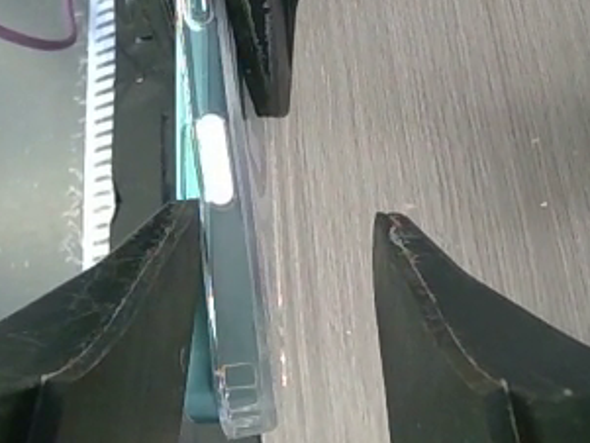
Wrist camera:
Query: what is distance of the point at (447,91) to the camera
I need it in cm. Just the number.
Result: 42.8
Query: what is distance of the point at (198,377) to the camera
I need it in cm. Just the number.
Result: 15.5
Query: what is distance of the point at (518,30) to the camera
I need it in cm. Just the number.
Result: 41.6
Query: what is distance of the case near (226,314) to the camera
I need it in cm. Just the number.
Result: 15.4
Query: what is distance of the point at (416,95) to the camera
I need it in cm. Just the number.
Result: 43.7
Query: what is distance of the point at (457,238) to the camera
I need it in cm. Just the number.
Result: 41.0
